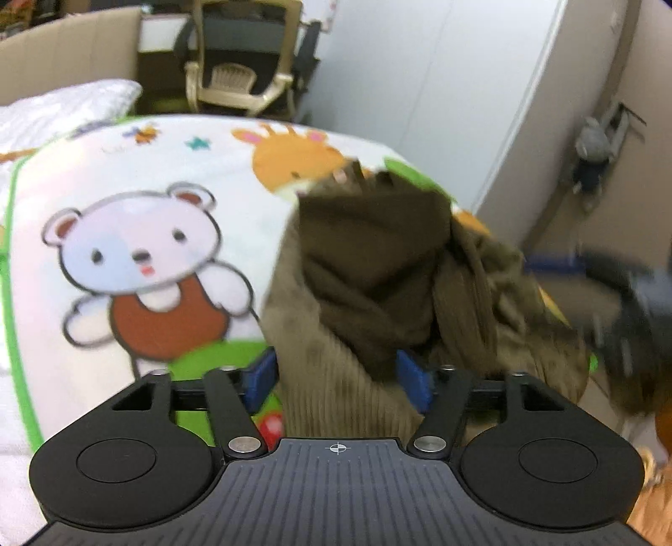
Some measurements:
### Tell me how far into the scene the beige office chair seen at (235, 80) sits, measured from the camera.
The beige office chair seen at (235, 80) sits 104.6 centimeters from the camera.

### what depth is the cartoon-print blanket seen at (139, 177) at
The cartoon-print blanket seen at (139, 177) sits 34.0 centimeters from the camera.

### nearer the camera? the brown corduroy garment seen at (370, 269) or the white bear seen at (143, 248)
Of the brown corduroy garment seen at (370, 269) and the white bear seen at (143, 248), the one in front from the camera's view is the brown corduroy garment.

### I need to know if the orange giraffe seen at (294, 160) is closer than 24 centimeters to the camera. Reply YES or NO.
NO.

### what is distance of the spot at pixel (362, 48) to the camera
Relative to the camera, the spot at pixel (362, 48) sits at a depth of 110.6 centimeters.

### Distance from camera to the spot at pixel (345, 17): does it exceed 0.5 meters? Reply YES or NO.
YES.

